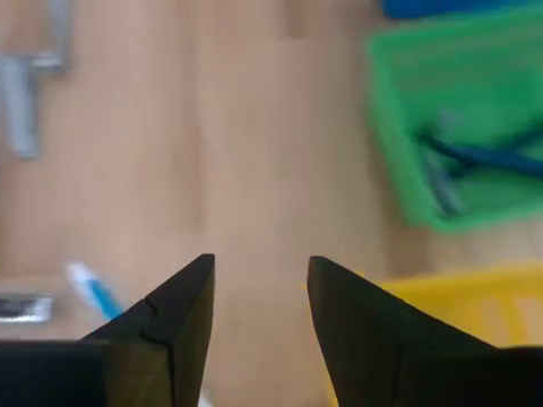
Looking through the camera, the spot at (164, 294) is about 7.5 centimeters away.
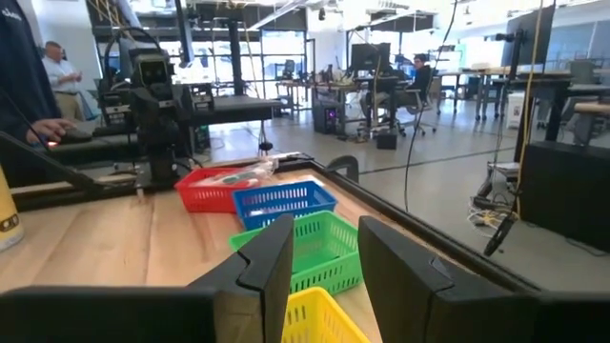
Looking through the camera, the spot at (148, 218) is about 56.1 centimeters away.
